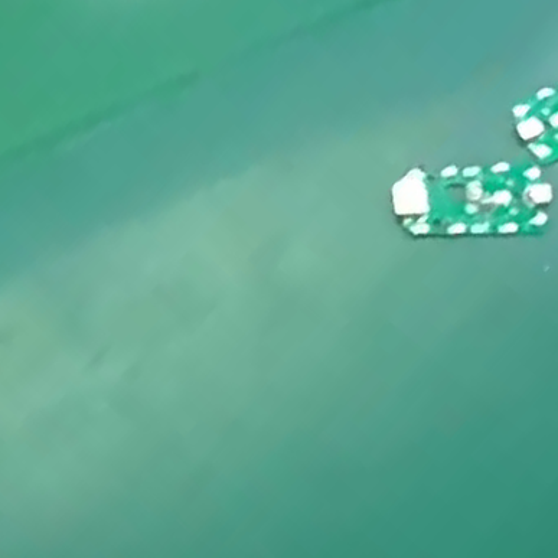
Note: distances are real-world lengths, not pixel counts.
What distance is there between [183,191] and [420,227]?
0.358 ft

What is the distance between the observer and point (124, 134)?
442 millimetres

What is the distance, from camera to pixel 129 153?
44.0cm

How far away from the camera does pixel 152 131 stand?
44.3 cm

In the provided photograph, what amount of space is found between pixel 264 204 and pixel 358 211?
0.04m

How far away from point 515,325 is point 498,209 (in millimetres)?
49

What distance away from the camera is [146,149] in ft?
1.44

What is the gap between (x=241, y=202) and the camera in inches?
16.98

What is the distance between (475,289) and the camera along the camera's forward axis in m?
0.41

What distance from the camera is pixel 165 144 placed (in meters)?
0.44

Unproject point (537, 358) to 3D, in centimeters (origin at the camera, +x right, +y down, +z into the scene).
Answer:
(10.8, 3.3, 40.0)

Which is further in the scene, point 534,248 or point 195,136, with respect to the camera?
point 195,136

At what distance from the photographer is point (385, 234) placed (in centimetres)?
41.5

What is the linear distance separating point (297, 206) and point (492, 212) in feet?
0.28

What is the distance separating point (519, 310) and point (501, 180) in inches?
2.20

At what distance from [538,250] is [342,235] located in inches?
3.27

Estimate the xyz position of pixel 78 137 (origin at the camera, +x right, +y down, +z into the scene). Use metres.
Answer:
(-0.094, -0.066, 0.442)

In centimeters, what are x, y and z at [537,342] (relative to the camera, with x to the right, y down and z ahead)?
(10.8, 2.7, 39.9)

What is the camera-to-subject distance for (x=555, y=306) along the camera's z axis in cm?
39.6
